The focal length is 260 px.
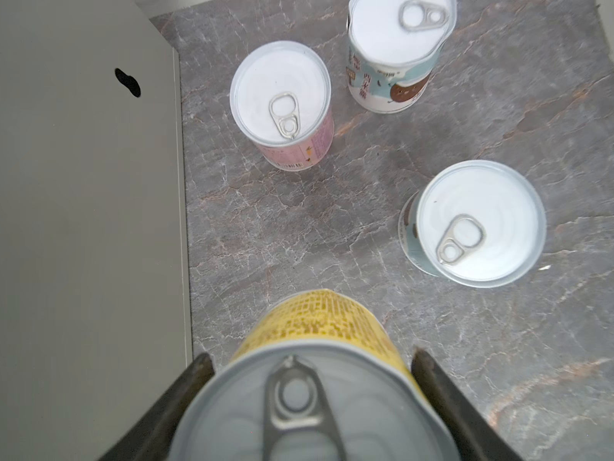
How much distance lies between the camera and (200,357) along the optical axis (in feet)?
0.304

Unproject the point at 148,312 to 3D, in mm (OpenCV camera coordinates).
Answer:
(-118, 58, 200)

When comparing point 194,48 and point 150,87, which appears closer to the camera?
point 150,87

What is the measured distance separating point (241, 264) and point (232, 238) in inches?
0.98

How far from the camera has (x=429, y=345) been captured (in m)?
0.217

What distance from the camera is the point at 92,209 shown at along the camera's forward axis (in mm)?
163

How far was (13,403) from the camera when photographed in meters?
0.119

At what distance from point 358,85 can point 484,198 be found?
0.133m

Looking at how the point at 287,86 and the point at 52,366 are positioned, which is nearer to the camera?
the point at 52,366

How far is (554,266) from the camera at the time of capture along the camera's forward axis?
0.207m

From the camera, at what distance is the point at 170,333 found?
221 mm

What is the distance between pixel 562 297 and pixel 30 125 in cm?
36.6

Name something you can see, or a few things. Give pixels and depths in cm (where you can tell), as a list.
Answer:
- dark marbled floor (332, 239): 23.5 cm
- tall light-grey metal bench (53, 239): 14.0 cm
- short yellow-labelled can (316, 323)

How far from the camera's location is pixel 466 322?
21.4cm

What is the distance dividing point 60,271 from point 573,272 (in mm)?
351

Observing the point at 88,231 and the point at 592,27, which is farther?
the point at 592,27

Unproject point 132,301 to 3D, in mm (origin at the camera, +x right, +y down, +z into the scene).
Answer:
(-122, 46, 187)

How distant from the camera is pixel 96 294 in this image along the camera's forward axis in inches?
6.31
